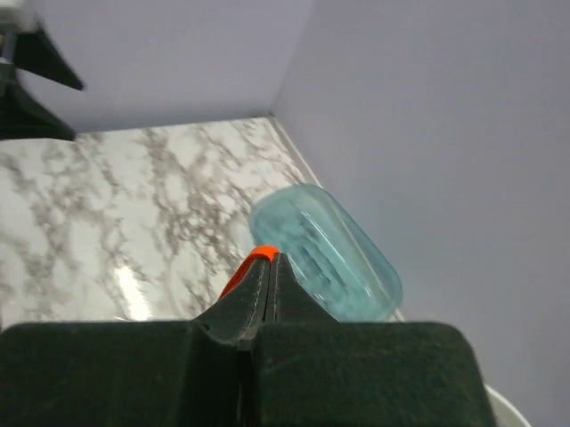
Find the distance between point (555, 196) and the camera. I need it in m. 0.545
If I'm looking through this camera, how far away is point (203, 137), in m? 0.932
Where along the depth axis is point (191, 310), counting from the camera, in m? 0.670
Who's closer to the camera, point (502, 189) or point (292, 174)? point (502, 189)
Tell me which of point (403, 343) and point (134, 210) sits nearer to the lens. point (403, 343)
